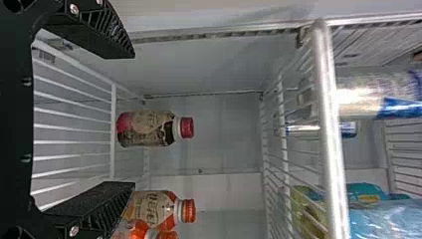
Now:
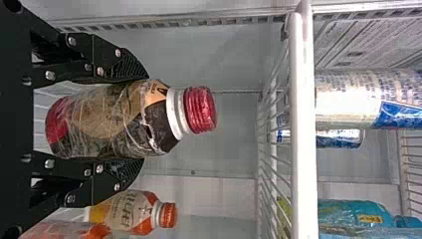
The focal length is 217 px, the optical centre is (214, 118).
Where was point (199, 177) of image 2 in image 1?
[206, 175]
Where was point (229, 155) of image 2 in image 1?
[234, 152]
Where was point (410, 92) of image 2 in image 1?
[404, 88]
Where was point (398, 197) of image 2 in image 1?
[386, 179]
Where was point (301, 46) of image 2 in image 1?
[323, 56]
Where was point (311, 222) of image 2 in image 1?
[340, 196]
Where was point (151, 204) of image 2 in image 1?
[173, 202]
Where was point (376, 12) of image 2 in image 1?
[373, 23]
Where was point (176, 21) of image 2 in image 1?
[204, 34]
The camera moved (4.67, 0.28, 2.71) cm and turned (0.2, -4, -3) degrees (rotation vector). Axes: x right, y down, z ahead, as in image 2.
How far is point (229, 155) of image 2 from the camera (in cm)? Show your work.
Match in image 1: (234, 152)
Lens distortion: small
With the camera's turn undone = (234, 152) rotated by (-0.2, 4, 3) degrees = (248, 154)
Shift in x = 248 − 229 = 19 px
Pixels from centre = 248 − 214 = 34 px
Depth = (focal length × move right − pixels from centre × move ahead) / shift = (217 × 4.67 − 34 × 2.71) / 19 = (1013.39 − 92.14) / 19 = 921.25 / 19 = 48.5 cm
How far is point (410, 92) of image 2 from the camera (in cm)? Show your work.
Match in image 1: (404, 88)
Lens distortion: small
With the camera's turn undone = (404, 88) rotated by (-0.2, 4, 3) degrees = (434, 98)
Shift in x = 434 − 410 = 24 px
Pixels from centre = 434 − 214 = 220 px
Depth = (focal length × move right − pixels from centre × move ahead) / shift = (217 × 4.67 − 220 × 2.71) / 24 = (1013.39 − 596.2) / 24 = 417.19 / 24 = 17.4 cm
